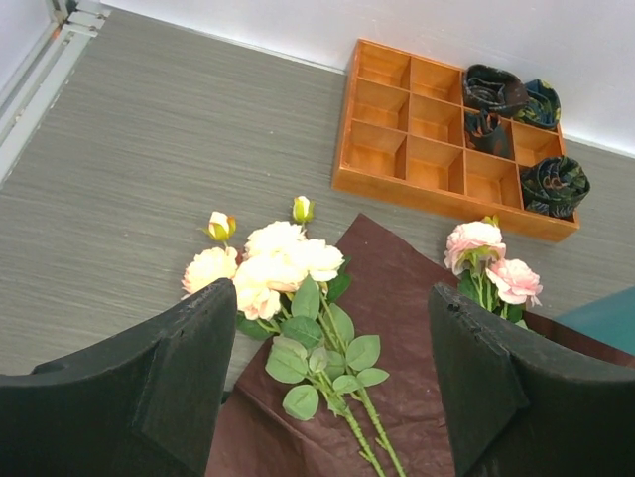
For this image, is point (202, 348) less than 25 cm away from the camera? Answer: Yes.
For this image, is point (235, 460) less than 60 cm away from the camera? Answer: Yes.
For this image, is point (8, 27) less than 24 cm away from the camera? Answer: No.
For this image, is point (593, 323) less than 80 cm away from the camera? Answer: Yes.
